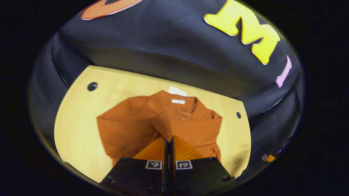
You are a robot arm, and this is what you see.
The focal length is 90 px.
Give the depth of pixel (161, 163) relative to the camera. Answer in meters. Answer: 0.059 m
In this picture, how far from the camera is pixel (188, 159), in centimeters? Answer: 7.5 cm
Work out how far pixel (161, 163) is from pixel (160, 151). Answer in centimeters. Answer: 3.1 cm
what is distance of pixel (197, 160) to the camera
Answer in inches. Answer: 2.5 in
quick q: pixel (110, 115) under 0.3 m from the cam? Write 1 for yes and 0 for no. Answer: 1
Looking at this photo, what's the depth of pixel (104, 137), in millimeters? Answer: 174 mm
